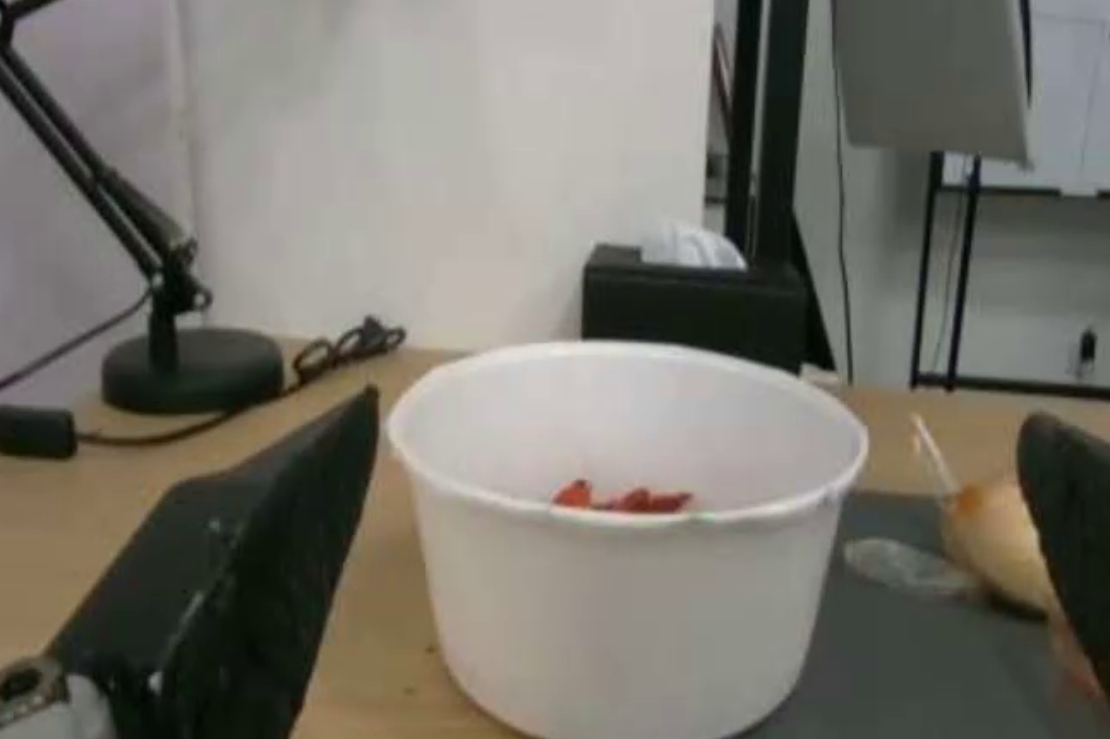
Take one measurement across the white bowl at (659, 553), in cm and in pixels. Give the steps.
Real size: about 17.6 cm
Edge pixels: (416, 505), (820, 586)
Apparent size = sqrt((820 - 416)^2 + (586 - 505)^2) = 412 px
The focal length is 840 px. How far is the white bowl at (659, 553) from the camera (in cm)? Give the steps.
Distance from the camera = focal length * real size / apparent size = 840 * 17.6 / 412 = 35.9 cm
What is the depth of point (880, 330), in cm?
302.3
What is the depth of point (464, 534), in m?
0.34
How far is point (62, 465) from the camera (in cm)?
58.3
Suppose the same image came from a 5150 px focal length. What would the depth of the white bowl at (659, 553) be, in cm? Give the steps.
Distance from the camera = focal length * real size / apparent size = 5150 * 17.6 / 412 = 220.0 cm
